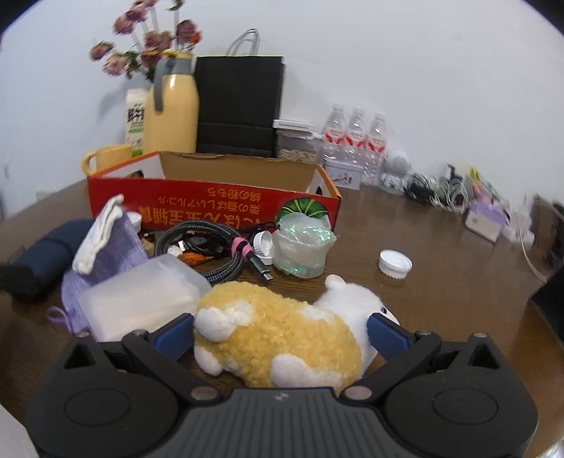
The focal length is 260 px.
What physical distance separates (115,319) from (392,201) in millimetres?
652

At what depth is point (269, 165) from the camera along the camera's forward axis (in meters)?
0.475

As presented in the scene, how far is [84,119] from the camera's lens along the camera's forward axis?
0.712m

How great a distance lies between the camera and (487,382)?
0.157 ft

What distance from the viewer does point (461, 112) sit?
616mm

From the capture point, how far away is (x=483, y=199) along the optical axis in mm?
649

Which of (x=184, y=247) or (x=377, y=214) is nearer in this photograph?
(x=184, y=247)

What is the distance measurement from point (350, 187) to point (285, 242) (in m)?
0.480

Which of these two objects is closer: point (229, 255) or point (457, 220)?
point (229, 255)

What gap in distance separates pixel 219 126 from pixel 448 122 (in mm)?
712

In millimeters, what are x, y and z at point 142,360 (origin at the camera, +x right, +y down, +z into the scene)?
(-42, 32, 66)

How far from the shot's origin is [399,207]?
23.24 inches

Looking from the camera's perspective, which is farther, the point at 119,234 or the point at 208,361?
the point at 119,234

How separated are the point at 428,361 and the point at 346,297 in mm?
84

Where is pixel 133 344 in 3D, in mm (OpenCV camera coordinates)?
(-50, 31, 75)

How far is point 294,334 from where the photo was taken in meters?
0.109

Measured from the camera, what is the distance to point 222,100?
602 mm

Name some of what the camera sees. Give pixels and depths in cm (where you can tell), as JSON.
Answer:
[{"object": "plush", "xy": [282, 338], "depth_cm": 10.9}, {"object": "red box", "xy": [211, 197], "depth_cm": 27.7}, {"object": "cable", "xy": [219, 254]}, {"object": "tub", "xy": [140, 299], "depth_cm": 14.6}]
